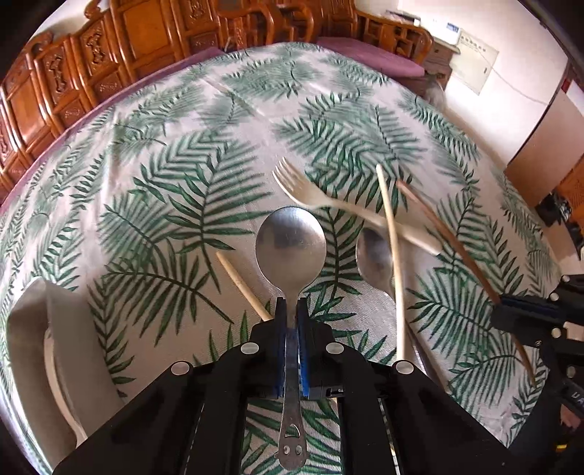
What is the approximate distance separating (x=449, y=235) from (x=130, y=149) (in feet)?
1.23

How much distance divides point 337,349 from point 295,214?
8.8 centimetres

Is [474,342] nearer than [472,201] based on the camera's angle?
Yes

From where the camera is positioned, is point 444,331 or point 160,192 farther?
point 160,192

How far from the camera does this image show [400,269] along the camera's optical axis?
14.7 centimetres

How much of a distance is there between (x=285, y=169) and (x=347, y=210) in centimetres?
6.5

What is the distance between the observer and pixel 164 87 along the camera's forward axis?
29.5cm

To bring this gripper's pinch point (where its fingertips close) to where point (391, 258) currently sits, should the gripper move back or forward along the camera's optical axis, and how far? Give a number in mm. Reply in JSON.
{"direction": "forward", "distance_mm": 23}

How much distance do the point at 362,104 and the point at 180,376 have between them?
13.45 inches

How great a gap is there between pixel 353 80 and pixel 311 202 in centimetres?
29.1

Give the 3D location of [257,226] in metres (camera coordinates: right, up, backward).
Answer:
(-0.026, 0.017, -0.168)

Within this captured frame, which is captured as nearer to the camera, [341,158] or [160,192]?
[160,192]

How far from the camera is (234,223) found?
168mm

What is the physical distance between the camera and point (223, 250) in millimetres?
159

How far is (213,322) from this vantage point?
137mm

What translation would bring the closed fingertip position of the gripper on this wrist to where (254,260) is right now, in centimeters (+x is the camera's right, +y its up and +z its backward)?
(-2.6, 2.6, -2.6)

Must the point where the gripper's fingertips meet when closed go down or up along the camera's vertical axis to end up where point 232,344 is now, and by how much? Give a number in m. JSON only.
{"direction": "down", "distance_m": 0.027}

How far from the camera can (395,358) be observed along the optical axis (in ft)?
0.42

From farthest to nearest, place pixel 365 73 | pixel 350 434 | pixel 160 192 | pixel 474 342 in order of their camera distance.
pixel 365 73 → pixel 160 192 → pixel 474 342 → pixel 350 434

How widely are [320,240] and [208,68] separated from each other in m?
0.44

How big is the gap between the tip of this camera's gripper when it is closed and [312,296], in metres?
0.02

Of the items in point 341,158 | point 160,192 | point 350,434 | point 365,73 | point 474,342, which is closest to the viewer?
point 350,434

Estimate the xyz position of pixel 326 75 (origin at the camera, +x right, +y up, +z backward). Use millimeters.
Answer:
(59, 295, -297)

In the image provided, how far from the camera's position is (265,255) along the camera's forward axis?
0.14 metres

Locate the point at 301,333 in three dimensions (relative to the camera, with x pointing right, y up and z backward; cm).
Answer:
(0.4, -3.6, -9.1)

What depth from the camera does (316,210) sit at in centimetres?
17.5

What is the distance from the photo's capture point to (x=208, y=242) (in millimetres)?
161
